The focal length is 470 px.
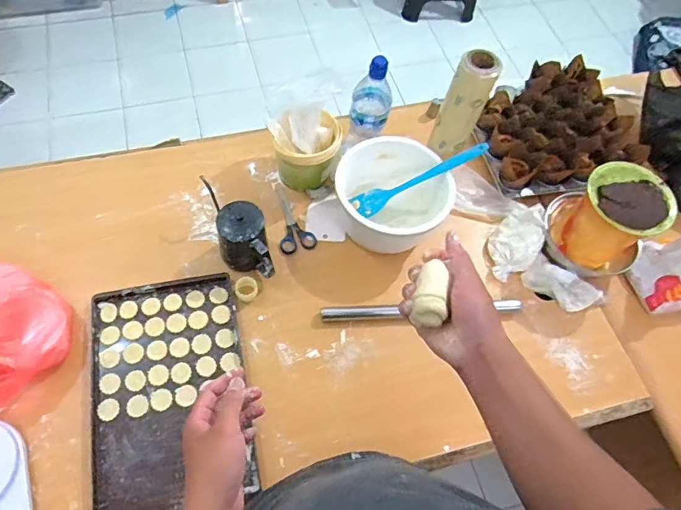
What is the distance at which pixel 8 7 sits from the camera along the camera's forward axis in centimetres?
213.5

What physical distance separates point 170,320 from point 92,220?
28.0 centimetres

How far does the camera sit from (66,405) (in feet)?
2.367

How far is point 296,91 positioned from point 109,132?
145.9 centimetres

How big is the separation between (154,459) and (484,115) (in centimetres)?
87.8

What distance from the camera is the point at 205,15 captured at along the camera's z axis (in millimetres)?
2343

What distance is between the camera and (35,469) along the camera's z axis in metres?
0.676

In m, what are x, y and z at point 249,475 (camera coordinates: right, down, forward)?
(-0.139, 0.335, 0.708)

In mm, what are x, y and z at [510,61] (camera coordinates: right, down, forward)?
(796, -911, 2300)

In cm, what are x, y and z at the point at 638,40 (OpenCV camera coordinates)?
(140.6, -102.1, 236.9)

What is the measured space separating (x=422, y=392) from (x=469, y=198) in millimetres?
423

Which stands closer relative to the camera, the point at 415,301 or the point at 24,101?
the point at 415,301

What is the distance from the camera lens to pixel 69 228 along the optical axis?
0.878 meters

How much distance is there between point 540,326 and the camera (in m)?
0.887

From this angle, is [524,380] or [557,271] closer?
[524,380]

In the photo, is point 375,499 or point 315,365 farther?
point 315,365

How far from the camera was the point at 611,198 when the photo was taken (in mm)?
809

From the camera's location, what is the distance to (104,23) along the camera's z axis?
7.370ft

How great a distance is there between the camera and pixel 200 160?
97.2 centimetres

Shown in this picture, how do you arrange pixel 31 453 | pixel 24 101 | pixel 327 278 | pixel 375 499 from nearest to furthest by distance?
pixel 375 499 < pixel 31 453 < pixel 327 278 < pixel 24 101

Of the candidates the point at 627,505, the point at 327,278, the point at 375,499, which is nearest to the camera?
the point at 375,499

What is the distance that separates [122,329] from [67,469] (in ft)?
0.732

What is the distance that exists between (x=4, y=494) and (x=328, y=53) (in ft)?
7.437
